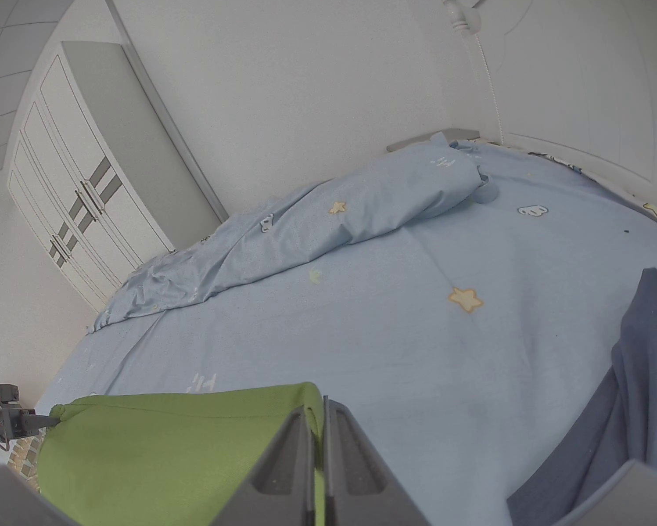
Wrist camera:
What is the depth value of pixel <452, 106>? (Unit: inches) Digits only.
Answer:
39.8
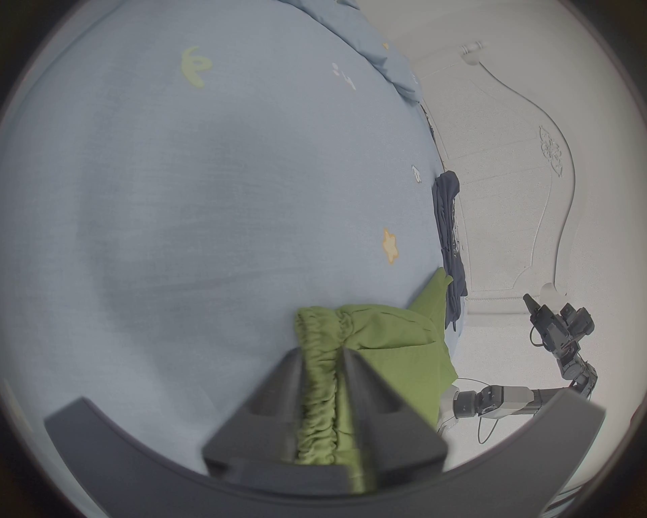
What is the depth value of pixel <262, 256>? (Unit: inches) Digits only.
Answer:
3.4
